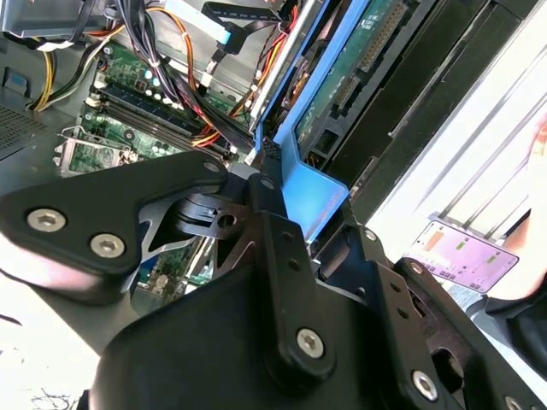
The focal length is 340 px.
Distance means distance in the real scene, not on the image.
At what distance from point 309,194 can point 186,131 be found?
0.252 m

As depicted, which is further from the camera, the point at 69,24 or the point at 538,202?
the point at 538,202

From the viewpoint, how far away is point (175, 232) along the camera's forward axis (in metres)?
0.105

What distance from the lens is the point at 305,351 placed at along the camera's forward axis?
2.42 inches

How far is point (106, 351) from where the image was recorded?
5.4 centimetres

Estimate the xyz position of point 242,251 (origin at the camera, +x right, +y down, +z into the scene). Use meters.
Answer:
(-0.008, 0.014, 0.095)

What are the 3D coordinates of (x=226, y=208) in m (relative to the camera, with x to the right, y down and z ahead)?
(-0.014, 0.002, 0.108)

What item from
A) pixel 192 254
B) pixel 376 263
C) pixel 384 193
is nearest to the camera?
pixel 376 263

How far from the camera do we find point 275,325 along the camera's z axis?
63mm

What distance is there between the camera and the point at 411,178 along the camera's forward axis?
16.34 inches

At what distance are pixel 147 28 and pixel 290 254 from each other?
24.8 cm

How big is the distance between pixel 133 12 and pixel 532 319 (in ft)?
2.175

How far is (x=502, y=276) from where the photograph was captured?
1.584 ft

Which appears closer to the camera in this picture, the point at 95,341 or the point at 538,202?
the point at 95,341

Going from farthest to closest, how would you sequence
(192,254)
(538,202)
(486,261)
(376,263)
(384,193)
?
1. (486,261)
2. (538,202)
3. (192,254)
4. (384,193)
5. (376,263)

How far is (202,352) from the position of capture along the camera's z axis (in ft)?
0.191

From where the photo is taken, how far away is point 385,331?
7.6 cm

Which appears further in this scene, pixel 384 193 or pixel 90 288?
pixel 384 193

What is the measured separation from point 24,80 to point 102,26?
0.399ft

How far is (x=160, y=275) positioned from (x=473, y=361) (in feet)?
1.322

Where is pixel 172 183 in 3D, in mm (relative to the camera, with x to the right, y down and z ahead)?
(-27, -6, 94)

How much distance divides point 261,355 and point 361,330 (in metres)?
0.030

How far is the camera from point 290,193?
0.138m
